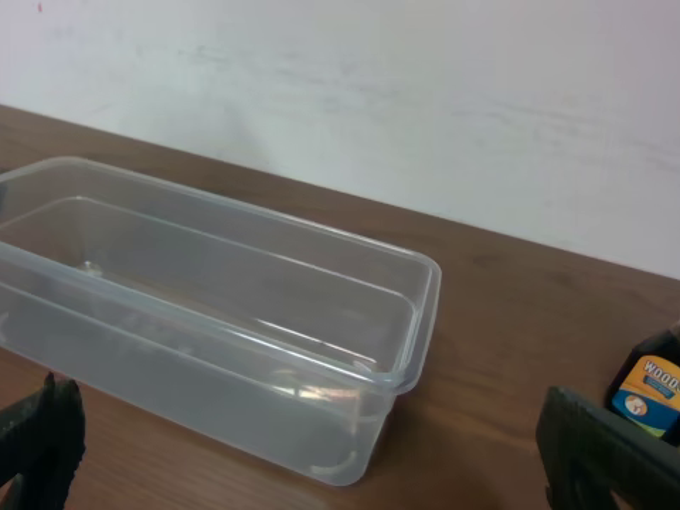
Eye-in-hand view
Input: Please find the distance between the container at (77, 254) and the gripper's fingertips.
Output: 364mm
